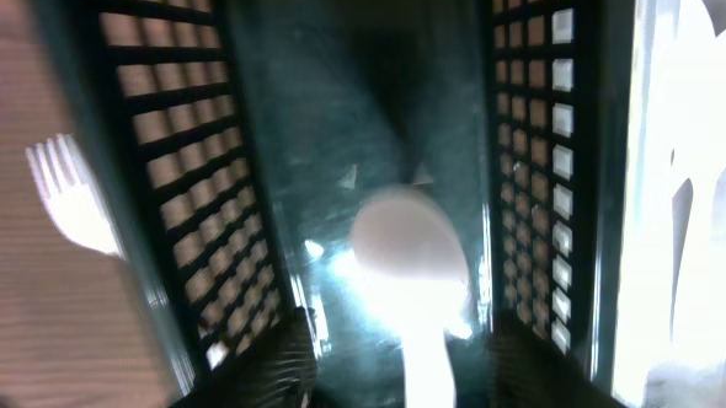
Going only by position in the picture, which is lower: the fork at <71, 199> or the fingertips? The fingertips
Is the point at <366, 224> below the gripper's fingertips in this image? No
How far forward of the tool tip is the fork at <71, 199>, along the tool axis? Roughly 9 cm
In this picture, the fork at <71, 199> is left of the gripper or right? Left
